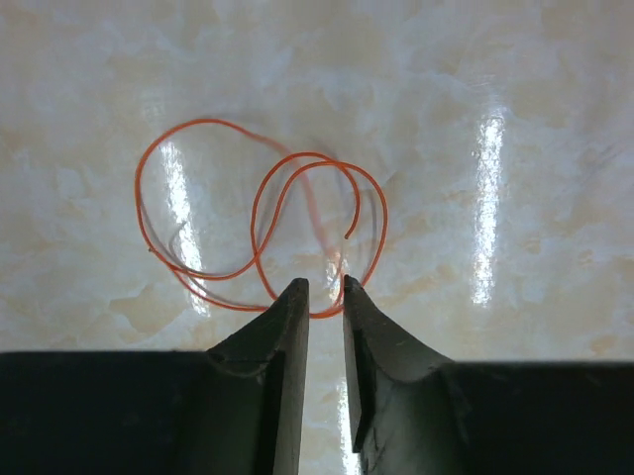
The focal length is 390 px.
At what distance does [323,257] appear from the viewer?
0.677 ft

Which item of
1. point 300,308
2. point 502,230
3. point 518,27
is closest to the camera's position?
point 300,308

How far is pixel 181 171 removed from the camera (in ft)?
0.637

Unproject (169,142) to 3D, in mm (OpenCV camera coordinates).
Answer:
(-75, -47, 189)

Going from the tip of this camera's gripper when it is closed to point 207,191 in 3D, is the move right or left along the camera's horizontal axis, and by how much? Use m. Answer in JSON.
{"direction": "left", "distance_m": 0.059}

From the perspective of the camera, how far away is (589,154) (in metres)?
0.183

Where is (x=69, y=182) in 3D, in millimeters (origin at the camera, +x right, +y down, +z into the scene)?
(-131, -29, 198)

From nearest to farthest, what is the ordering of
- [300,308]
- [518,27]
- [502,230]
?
[300,308], [518,27], [502,230]

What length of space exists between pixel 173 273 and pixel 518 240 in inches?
7.28

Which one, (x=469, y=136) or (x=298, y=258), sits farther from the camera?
(x=298, y=258)

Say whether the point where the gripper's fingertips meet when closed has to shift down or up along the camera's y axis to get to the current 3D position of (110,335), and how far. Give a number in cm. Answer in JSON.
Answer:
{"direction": "down", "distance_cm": 3.9}

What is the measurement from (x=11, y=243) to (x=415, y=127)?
225mm

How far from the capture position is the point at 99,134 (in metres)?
0.190

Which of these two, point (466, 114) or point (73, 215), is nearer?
point (466, 114)

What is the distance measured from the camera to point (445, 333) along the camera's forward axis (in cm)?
21.9

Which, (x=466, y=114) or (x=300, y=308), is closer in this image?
(x=300, y=308)

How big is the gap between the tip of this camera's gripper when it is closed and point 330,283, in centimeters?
6.2

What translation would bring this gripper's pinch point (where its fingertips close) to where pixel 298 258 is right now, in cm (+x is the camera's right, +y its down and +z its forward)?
(-1.3, -0.8, 5.8)

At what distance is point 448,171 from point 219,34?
12.4 centimetres

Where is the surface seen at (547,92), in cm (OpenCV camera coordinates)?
(10.3, -6.7, 17.5)

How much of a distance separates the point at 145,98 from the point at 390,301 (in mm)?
162

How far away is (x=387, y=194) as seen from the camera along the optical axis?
194mm

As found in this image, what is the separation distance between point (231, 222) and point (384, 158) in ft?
0.278

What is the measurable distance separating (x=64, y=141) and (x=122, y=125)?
0.032m

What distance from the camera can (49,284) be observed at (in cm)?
21.9

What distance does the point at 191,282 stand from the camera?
0.215 metres

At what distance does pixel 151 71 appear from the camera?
0.179 meters
